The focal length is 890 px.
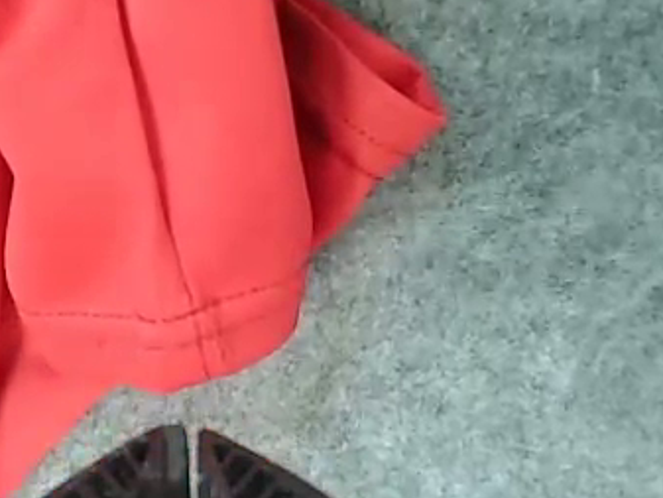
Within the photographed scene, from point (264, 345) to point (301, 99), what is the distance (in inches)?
2.07

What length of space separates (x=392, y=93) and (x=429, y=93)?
1.7 cm

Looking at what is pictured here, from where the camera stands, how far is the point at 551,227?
20.9cm

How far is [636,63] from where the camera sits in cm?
20.4

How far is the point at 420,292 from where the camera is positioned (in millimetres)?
212

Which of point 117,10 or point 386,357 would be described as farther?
point 386,357

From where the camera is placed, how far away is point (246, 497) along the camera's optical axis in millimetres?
114

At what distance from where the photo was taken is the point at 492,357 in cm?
21.3

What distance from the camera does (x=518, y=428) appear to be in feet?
0.706

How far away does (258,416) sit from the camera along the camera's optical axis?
217 mm

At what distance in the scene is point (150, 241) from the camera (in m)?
0.156

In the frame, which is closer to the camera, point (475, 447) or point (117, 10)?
point (117, 10)

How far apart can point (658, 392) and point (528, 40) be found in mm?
86

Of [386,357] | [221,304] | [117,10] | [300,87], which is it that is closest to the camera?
[117,10]

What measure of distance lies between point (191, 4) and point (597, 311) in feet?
0.391

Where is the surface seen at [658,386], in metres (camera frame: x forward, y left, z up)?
(0.214, -0.075, -0.032)

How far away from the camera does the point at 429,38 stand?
20.3 cm

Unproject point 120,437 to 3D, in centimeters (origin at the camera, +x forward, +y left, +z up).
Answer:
(21.8, 5.3, -4.8)

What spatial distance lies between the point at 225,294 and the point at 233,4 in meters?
0.052

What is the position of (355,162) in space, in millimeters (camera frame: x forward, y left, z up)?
(187, -5, 18)

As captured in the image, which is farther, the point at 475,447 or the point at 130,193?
the point at 475,447

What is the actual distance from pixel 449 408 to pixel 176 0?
11.8cm

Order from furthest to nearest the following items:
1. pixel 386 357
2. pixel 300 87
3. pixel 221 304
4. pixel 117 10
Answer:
1. pixel 386 357
2. pixel 300 87
3. pixel 221 304
4. pixel 117 10
